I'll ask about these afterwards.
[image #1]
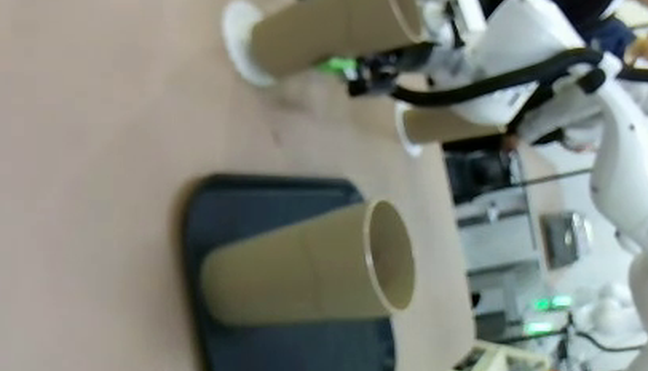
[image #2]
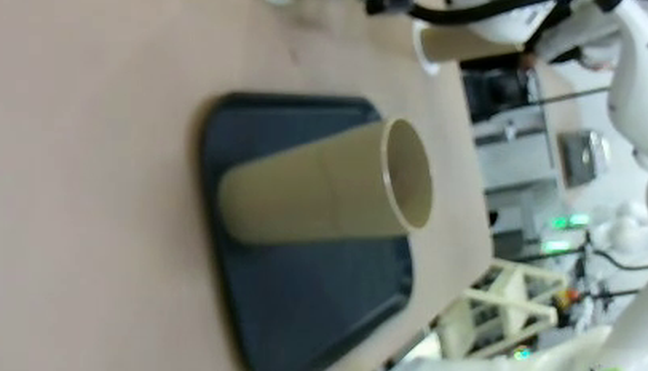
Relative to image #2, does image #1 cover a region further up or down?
Up.
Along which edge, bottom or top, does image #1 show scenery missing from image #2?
Top.
